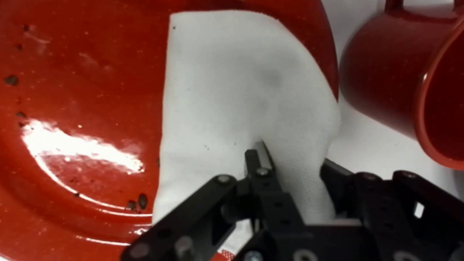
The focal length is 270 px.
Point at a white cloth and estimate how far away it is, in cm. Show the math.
Position in the image: (232, 83)
Edges: (162, 115), (338, 125)
Size in pixels = sqrt((338 - 162)^2 + (125 - 115)^2) = 176 px
Actual size ≈ 10.5 cm
Distance = focal length * actual size / size in pixels = 270 * 10.5 / 176 = 16.1 cm
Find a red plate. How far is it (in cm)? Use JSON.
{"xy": [101, 90], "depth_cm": 17.4}
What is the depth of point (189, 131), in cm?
16.8
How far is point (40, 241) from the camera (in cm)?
18.9
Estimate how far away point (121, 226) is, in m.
0.211
